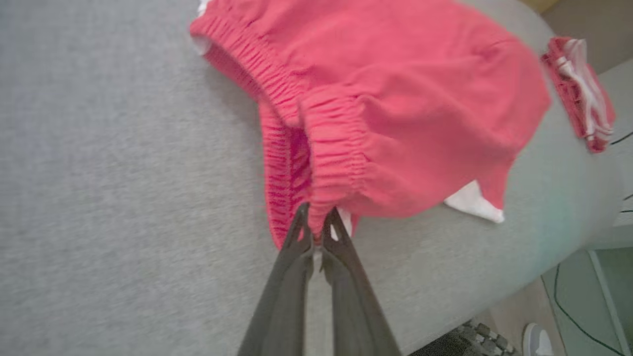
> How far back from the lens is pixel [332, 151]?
4.0 inches
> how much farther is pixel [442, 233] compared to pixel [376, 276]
1.2 inches
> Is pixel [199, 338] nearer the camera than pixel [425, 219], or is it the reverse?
pixel [199, 338]
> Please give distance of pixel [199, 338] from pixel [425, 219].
7.4 inches
